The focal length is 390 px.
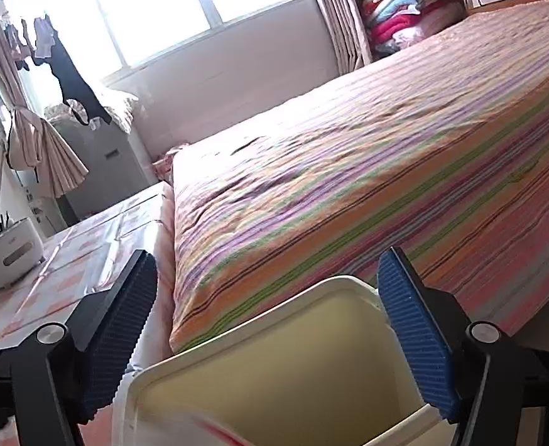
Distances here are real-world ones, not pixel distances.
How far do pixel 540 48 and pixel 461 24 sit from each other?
4.485 feet

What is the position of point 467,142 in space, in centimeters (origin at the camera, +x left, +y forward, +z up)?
(-26.8, 48.0, 10.2)

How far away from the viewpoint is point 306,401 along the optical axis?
33.1cm

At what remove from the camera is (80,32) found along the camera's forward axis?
7.893 feet

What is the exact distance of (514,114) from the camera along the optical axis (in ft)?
1.62

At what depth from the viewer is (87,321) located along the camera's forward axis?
85 mm

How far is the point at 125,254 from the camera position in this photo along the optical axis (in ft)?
2.17

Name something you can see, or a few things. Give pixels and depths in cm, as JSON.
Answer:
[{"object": "white utensil holder", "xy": [7, 252], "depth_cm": 78.0}]

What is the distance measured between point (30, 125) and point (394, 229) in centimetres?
187.1

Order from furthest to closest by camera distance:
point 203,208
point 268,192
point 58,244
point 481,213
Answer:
1. point 58,244
2. point 203,208
3. point 268,192
4. point 481,213

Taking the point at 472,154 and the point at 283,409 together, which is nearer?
the point at 283,409

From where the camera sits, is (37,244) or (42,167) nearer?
(37,244)

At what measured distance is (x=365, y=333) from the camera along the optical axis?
0.32 m

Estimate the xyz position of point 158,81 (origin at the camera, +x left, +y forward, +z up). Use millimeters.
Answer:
(875, 2671, 1039)

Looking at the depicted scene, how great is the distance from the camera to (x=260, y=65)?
2824 millimetres

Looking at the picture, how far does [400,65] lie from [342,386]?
1.33 m

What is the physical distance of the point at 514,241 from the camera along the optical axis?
50.7 centimetres

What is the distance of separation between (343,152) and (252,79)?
2.46 metres
